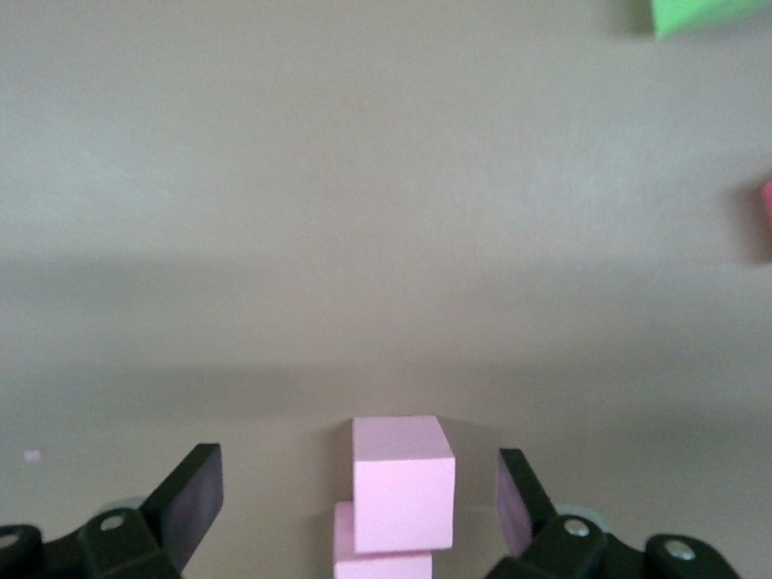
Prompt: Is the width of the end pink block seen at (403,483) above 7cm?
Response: No.

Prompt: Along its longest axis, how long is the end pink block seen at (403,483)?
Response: 8.1cm.

